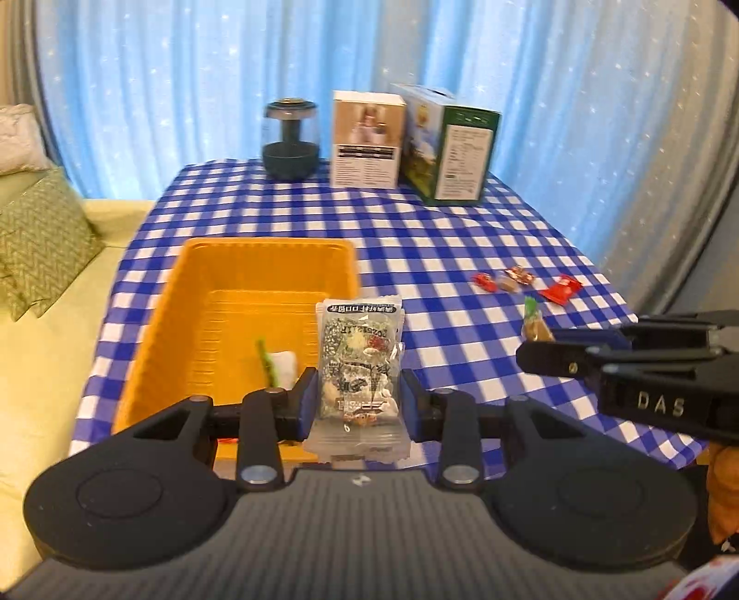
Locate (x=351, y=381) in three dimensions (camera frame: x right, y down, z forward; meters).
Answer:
(-0.004, 0.039, 0.147)

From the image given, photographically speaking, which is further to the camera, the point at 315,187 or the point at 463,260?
the point at 315,187

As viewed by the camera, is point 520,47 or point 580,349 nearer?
point 580,349

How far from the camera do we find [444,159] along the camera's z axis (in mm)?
583

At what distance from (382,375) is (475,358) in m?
0.270

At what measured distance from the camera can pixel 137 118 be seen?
871 millimetres

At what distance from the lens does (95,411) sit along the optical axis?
269 mm

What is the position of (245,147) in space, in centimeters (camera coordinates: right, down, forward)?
(-34.6, -43.8, 93.7)

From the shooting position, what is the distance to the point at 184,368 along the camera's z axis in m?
0.325

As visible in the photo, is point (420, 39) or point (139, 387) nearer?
point (139, 387)

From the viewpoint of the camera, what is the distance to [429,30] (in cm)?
64.7

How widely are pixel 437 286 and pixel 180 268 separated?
0.335 m

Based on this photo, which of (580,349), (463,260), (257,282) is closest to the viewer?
(580,349)

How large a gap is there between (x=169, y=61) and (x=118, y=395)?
952 mm

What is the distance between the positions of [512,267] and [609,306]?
19.2cm

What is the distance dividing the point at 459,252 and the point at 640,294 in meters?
1.111

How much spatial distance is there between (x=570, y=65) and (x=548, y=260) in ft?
2.046

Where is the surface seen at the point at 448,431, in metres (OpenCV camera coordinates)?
(0.022, 0.034, 0.078)

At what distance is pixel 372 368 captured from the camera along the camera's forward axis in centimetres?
15.0

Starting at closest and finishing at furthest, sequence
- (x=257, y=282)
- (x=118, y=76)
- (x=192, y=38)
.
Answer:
1. (x=257, y=282)
2. (x=192, y=38)
3. (x=118, y=76)

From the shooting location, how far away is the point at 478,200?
0.660 m

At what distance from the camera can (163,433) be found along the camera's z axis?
2.96 inches

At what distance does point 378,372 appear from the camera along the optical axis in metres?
0.149
